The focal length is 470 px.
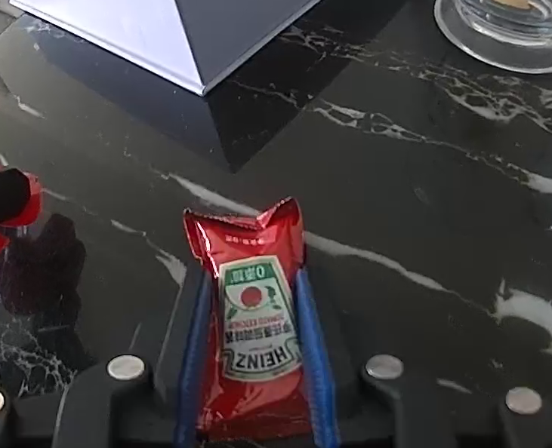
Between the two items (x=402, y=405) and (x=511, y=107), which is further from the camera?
(x=511, y=107)

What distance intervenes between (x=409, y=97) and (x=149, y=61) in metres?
0.121

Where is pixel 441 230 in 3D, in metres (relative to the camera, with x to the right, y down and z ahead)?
(0.053, 0.003, 0.144)

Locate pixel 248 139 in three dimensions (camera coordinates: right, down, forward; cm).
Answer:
(-1.1, -3.2, 17.6)

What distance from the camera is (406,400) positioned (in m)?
0.072

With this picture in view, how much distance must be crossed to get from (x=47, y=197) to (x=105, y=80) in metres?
0.072

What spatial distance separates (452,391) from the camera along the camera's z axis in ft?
0.385

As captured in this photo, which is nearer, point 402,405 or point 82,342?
point 402,405

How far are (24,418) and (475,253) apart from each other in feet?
0.424

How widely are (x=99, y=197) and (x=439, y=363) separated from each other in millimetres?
133

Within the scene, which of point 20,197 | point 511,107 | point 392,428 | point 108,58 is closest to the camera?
point 392,428

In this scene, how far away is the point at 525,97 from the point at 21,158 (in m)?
0.223

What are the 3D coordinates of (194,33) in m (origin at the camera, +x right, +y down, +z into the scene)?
(-0.032, -0.074, 0.169)

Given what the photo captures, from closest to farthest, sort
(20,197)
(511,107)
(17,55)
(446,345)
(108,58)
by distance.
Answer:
1. (446,345)
2. (20,197)
3. (511,107)
4. (108,58)
5. (17,55)

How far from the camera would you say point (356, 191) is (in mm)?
156

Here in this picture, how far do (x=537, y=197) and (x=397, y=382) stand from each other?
0.103 meters

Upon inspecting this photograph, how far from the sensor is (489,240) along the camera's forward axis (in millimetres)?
139

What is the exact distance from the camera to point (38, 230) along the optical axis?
0.166 m

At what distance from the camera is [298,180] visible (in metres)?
0.162

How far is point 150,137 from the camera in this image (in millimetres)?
184

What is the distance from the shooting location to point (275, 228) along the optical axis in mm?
127

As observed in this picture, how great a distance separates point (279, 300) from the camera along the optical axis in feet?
0.368

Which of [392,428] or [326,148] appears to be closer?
[392,428]
